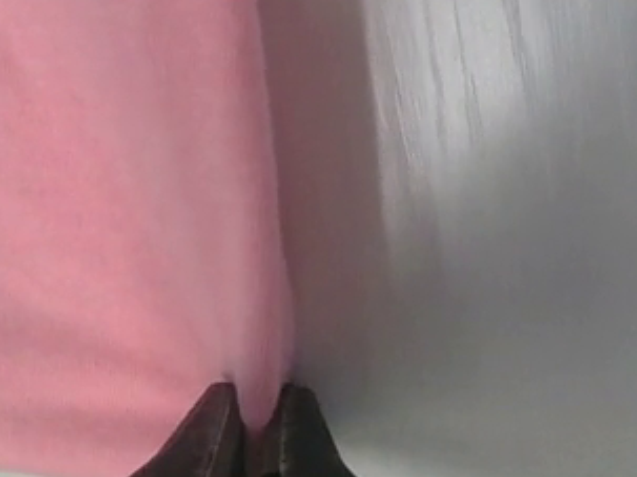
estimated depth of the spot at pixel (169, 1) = 13 centimeters
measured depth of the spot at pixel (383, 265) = 13 centimeters
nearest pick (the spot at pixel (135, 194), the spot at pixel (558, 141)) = the spot at pixel (558, 141)
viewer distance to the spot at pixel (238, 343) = 14 centimeters
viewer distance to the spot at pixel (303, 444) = 11 centimeters
